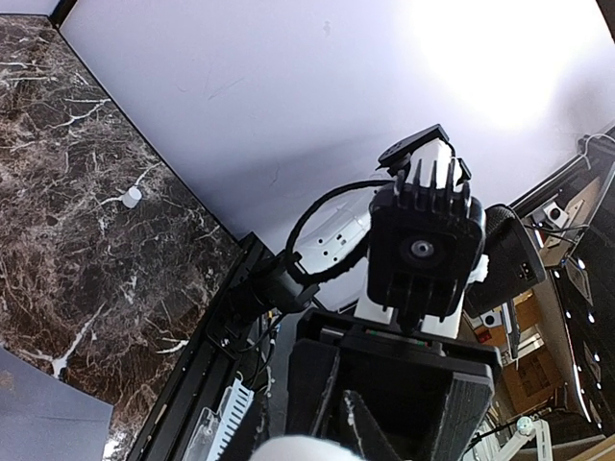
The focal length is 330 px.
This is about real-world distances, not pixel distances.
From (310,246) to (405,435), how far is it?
1.119 ft

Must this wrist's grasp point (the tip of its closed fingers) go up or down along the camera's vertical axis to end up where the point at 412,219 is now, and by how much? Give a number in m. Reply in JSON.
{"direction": "up", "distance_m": 0.058}

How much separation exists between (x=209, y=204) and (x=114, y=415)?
49.6cm

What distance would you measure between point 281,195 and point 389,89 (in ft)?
0.983

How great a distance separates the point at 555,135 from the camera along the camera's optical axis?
0.522 metres

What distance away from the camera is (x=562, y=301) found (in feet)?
14.665

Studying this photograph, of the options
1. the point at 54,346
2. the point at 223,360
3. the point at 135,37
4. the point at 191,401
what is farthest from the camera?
the point at 135,37

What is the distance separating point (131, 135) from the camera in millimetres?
547

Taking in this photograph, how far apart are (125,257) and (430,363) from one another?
0.405 meters

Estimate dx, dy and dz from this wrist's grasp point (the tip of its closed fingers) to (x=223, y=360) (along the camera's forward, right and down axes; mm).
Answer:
(351, -112, 132)

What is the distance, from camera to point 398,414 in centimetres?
13.2

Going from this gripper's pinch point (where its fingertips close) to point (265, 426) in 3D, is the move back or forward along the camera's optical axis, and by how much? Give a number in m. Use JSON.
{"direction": "back", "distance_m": 0.020}

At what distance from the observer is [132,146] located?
0.535 m

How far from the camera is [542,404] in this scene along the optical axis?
6.710 feet

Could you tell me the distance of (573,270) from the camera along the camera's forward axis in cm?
404.1

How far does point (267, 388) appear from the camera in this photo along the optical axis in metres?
0.475

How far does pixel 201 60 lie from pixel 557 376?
6331 mm

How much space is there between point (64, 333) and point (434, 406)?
345 mm

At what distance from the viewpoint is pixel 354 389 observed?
5.40 inches

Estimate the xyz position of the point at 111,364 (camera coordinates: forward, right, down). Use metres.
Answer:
(0.305, -0.207, 0.147)

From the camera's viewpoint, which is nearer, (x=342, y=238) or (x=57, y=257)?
(x=57, y=257)

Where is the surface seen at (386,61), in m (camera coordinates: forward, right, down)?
(0.529, 0.158, -0.308)

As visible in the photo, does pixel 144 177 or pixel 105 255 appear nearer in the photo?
pixel 105 255

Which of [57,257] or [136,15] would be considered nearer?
[57,257]

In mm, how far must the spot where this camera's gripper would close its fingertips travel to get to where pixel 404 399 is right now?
61

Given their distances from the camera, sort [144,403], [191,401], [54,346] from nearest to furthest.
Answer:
[54,346] < [144,403] < [191,401]

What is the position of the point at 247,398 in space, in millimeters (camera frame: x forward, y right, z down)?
(434, -75, 241)
